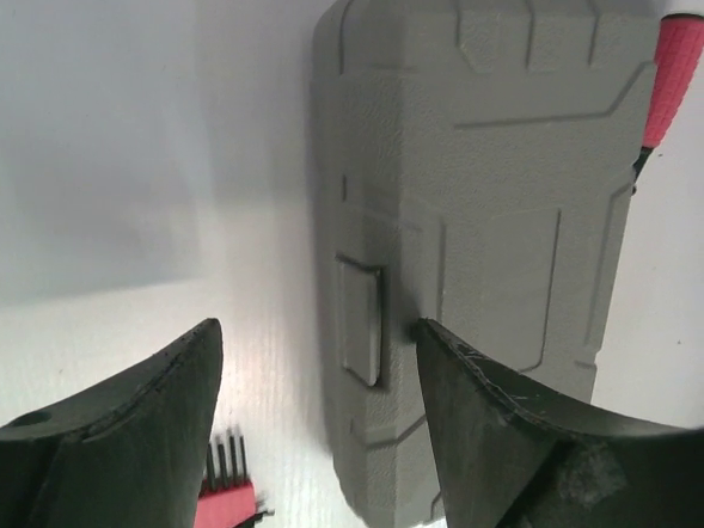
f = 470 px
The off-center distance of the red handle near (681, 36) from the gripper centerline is 6.3 inches right.
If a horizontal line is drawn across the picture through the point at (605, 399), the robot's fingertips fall above it.
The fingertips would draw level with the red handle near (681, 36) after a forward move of 5.1 inches.
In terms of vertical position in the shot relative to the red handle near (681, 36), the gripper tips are further down.
